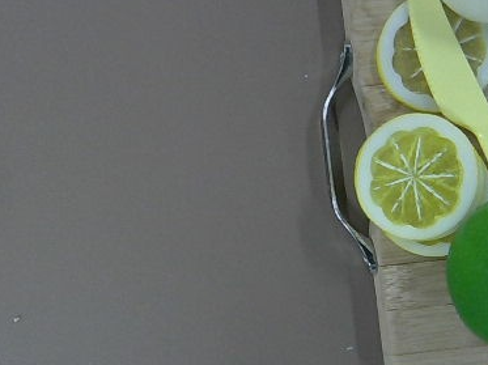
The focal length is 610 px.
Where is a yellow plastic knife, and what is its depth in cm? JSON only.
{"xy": [453, 83], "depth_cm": 28.8}
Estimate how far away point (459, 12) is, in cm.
28.4
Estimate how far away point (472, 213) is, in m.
0.275
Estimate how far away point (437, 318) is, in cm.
29.6
